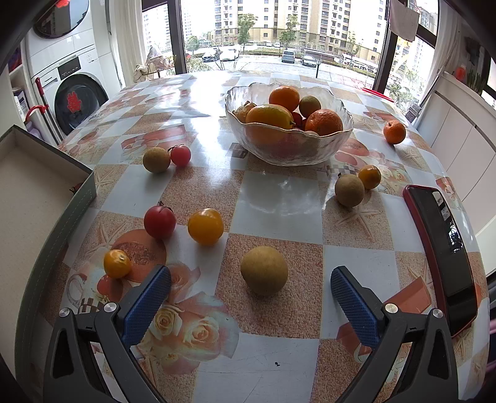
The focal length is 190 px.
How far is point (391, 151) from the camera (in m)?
0.203
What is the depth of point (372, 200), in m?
0.151
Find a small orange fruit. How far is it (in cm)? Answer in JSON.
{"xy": [117, 263], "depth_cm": 10.2}
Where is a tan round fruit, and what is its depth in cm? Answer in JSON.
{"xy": [264, 270], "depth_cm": 9.3}
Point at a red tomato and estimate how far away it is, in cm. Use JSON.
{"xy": [160, 221], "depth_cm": 11.6}
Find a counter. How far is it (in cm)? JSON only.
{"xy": [279, 198], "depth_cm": 15.1}
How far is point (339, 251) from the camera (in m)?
0.123
